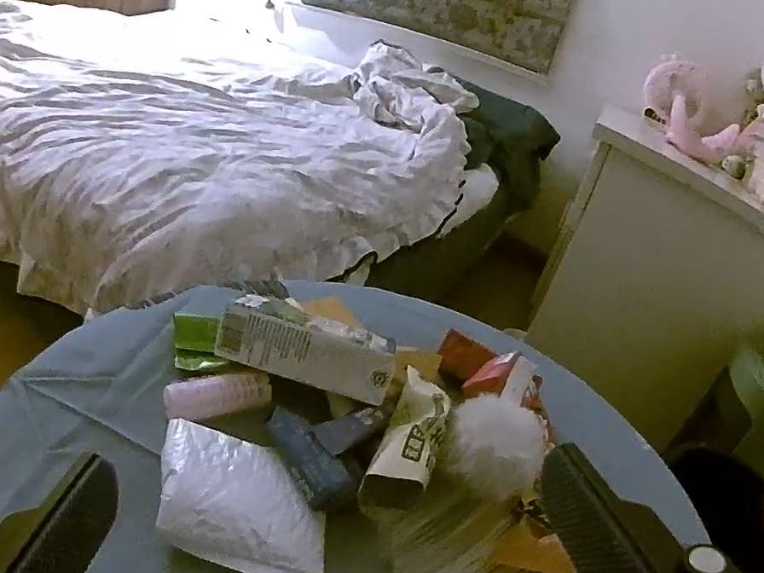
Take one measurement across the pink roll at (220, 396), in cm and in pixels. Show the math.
Actual size ≈ 7.4 cm
Endpoints: (163, 404), (271, 390)
Size in pixels = √((271 − 163)² + (404 − 390)²) = 109 px
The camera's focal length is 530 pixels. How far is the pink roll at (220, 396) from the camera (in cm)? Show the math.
Distance from the camera = focal length × actual size / size in pixels = 530 × 7.4 / 109 = 36.0 cm
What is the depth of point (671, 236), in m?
0.702
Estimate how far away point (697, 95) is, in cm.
135.5
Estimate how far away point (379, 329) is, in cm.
47.2
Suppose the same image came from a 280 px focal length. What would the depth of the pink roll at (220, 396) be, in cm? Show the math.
Distance from the camera = focal length × actual size / size in pixels = 280 × 7.4 / 109 = 19.0 cm
